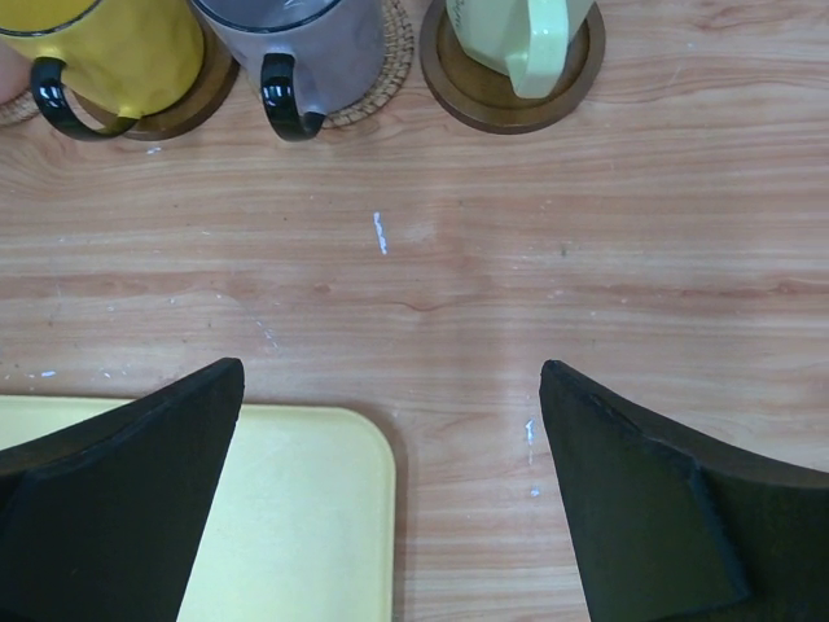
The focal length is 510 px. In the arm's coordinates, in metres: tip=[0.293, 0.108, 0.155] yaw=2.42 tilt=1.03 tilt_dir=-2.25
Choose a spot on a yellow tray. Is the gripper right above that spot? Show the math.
Yellow tray: at (298, 543)
Going straight down, the gripper lands at: (416, 380)
Offset right in the image ≈ -0.065 m
Offset up in the image ≈ -0.089 m
Image right, in the arm's axes = (cos(yaw), sin(yaw)) = (cos(2.42), sin(2.42)) = (-0.751, 0.661)
Image up, in the arm's axes = (-sin(yaw), cos(yaw)) = (-0.661, -0.751)
Move = offset right × image right + offset up × image up = -0.065 × (-0.751, 0.661) + (-0.089) × (-0.661, -0.751) = (0.108, 0.024) m
Target = tip + move = (0.293, 0.108) + (0.108, 0.024) = (0.401, 0.132) m
Length of the move = √(0.108² + 0.024²) = 0.111 m
Lined up (within 0.02 m)? 0.111 ≥ 0.02, so no
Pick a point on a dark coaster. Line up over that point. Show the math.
Dark coaster: at (473, 91)
Going straight down, the gripper lands at: (416, 380)
Offset right in the image ≈ 0.033 m
Offset up in the image ≈ 0.169 m
Image right, in the arm's axes = (cos(yaw), sin(yaw)) = (cos(2.42), sin(2.42)) = (-0.751, 0.661)
Image up, in the arm's axes = (-sin(yaw), cos(yaw)) = (-0.661, -0.751)
Move = offset right × image right + offset up × image up = 0.033 × (-0.751, 0.661) + 0.169 × (-0.661, -0.751) = (-0.136, -0.105) m
Target = tip + move = (0.293, 0.108) + (-0.136, -0.105) = (0.157, 0.003) m
Length of the move = √((-0.136)² + (-0.105)²) = 0.172 m
Already lined up (within 0.02 m)? 0.172 ≥ 0.02, so no
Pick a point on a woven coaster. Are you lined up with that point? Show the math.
Woven coaster: at (395, 20)
Going straight down, the gripper lands at: (416, 380)
Offset right in the image ≈ -0.013 m
Offset up in the image ≈ 0.223 m
Image right, in the arm's axes = (cos(yaw), sin(yaw)) = (cos(2.42), sin(2.42)) = (-0.751, 0.661)
Image up, in the arm's axes = (-sin(yaw), cos(yaw)) = (-0.661, -0.751)
Move = offset right × image right + offset up × image up = -0.013 × (-0.751, 0.661) + 0.223 × (-0.661, -0.751) = (-0.138, -0.176) m
Target = tip + move = (0.293, 0.108) + (-0.138, -0.176) = (0.155, -0.068) m
Length of the move = √((-0.138)² + (-0.176)²) = 0.224 m
Lined up (within 0.02 m)? 0.224 ≥ 0.02, so no
